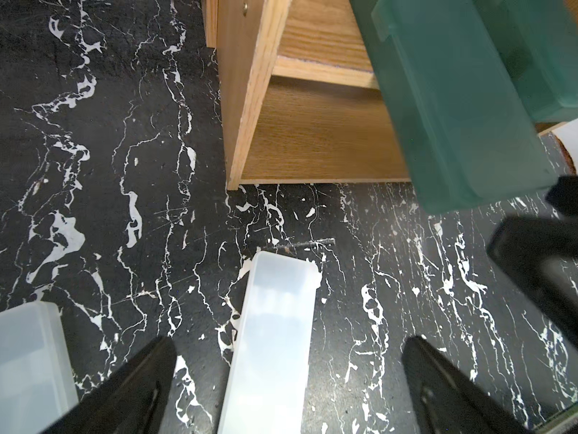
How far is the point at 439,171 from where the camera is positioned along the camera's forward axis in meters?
0.112

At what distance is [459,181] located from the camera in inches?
4.26

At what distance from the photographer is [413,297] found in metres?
0.310

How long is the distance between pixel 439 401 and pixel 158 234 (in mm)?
245

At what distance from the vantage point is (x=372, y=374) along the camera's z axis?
10.57 inches

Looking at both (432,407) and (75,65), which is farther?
(75,65)

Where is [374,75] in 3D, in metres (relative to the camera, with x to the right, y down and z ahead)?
(0.050, -0.077, 0.138)

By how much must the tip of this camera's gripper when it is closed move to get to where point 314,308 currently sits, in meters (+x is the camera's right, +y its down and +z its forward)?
(0.027, 0.046, 0.174)

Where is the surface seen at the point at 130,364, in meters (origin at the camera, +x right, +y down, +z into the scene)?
(-0.050, 0.044, 0.078)

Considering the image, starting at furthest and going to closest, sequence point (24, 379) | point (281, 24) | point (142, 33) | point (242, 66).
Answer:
point (142, 33), point (24, 379), point (242, 66), point (281, 24)

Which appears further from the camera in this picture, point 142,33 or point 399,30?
point 142,33

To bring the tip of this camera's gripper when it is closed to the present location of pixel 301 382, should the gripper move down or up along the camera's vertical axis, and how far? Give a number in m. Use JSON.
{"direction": "down", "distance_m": 0.094}

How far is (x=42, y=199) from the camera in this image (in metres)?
0.220

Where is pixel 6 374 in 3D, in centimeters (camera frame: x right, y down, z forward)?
(-19.4, 10.1, 16.9)

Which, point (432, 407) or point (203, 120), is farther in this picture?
point (203, 120)

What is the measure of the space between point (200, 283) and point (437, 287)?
0.984 ft

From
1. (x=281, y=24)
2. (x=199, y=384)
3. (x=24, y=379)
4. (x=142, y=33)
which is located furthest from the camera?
(x=142, y=33)

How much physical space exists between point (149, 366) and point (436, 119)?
0.150m

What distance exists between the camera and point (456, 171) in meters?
0.109

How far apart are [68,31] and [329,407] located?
18.56 inches

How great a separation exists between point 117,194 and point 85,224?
0.119 ft

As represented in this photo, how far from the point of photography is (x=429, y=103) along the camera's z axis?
0.377ft

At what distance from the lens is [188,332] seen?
22.9 cm

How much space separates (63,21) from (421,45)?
0.374 metres

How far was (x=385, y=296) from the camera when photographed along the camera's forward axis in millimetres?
298

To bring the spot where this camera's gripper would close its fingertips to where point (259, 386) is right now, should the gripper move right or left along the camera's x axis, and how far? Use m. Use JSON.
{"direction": "left", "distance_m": 0.027}

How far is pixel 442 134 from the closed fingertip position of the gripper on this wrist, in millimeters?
112
